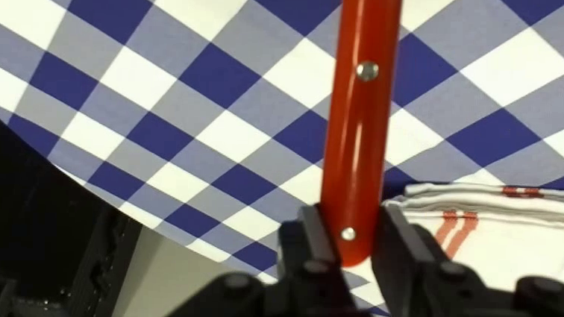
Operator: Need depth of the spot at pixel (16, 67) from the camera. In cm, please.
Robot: Approximately 38.1 cm
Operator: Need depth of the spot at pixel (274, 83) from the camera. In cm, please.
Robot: Approximately 35.4 cm
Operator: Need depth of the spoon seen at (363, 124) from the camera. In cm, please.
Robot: Approximately 15.2 cm
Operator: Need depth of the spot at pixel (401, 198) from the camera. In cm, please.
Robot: Approximately 40.1 cm
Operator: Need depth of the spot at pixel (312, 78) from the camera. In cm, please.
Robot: Approximately 34.5 cm
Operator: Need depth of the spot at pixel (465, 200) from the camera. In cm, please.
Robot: Approximately 39.3 cm
